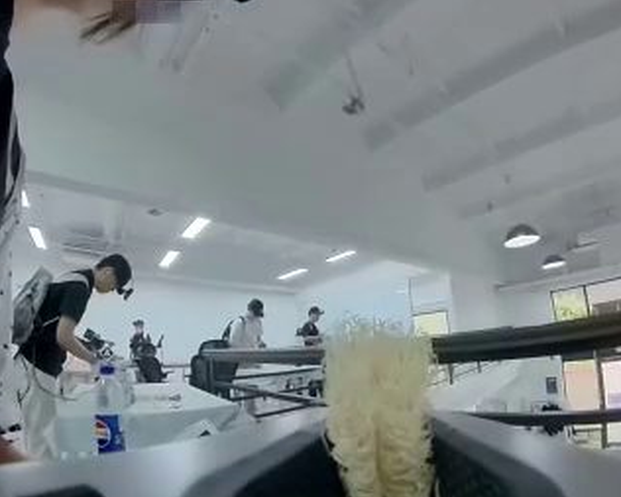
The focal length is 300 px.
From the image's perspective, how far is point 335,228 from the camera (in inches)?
141.32

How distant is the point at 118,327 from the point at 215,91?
4.27 meters

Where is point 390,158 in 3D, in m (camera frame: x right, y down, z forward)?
(1.171, -1.392, 4.334)

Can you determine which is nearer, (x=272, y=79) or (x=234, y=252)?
(x=272, y=79)

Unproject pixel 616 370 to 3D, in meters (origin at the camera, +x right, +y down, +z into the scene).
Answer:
(6.821, 2.792, 4.241)

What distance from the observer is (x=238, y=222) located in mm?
2880

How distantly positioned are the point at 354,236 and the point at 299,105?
5.606 feet

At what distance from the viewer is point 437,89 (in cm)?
306.7

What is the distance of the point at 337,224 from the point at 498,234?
15.008ft

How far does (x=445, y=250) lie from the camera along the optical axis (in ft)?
16.45

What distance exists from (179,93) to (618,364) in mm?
9197

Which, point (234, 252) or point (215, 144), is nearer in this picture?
point (215, 144)

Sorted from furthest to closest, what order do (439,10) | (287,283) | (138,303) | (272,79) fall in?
1. (287,283)
2. (138,303)
3. (272,79)
4. (439,10)

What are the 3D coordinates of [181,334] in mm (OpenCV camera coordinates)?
(-2434, 1565, 5422)

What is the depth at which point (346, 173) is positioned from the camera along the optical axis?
12.577ft

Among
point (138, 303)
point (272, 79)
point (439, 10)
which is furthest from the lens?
point (138, 303)

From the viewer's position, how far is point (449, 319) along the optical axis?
5.04 meters

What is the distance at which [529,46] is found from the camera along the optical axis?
2.27 metres

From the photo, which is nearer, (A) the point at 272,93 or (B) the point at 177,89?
(B) the point at 177,89

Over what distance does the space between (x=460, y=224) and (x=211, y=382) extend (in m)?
5.27

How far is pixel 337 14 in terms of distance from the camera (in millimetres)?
2239

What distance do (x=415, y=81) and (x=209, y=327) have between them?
5.35 metres

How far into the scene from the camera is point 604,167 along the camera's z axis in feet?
10.78
